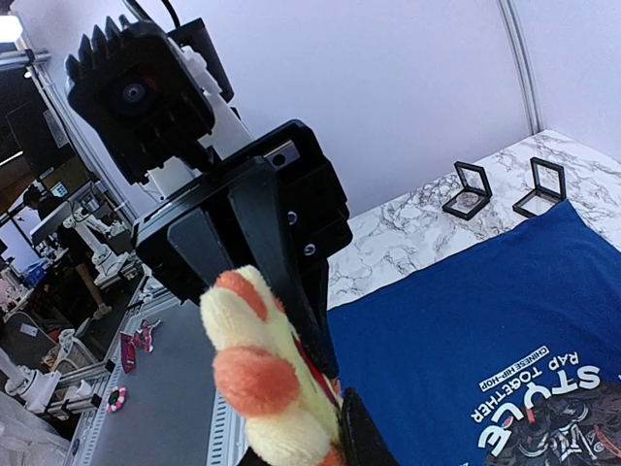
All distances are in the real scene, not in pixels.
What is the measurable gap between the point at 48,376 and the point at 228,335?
1.154m

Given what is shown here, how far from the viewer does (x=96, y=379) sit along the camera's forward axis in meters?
0.709

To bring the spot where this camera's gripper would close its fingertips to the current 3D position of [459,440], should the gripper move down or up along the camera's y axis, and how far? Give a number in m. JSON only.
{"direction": "down", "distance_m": 0.167}

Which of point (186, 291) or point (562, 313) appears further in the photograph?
point (562, 313)

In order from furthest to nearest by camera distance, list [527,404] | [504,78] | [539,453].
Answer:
[504,78] > [527,404] > [539,453]

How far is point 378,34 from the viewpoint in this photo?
1.942ft

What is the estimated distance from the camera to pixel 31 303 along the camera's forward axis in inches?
97.94

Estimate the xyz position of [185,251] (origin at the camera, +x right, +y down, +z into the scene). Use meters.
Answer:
(-0.047, 0.008, 0.119)

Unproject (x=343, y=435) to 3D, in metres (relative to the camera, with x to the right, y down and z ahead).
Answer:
(0.008, 0.050, 0.071)

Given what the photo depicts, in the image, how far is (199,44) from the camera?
0.552 feet

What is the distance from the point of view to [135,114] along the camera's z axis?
9.1 cm

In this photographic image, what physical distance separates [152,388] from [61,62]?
30.28 inches

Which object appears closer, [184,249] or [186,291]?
[184,249]

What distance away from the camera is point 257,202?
12.1cm

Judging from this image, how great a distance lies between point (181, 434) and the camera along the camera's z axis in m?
0.460

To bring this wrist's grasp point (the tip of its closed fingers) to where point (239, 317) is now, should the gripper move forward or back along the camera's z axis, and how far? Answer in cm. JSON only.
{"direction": "back", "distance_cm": 3.1}

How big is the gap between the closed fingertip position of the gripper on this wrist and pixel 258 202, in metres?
0.072

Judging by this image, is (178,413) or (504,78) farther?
(504,78)

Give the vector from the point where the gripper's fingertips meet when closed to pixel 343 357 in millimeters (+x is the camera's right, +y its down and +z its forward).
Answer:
(44, 127, 356)

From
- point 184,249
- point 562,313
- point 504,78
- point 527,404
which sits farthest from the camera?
point 504,78

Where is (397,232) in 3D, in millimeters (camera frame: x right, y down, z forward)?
(166, 1, 627)

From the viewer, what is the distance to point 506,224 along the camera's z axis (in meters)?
0.496

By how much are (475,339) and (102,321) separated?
3.783 meters

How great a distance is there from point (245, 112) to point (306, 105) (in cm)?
12.9

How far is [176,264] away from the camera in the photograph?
142 millimetres

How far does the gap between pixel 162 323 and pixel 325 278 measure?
0.779m

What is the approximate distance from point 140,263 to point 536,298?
1.313 m
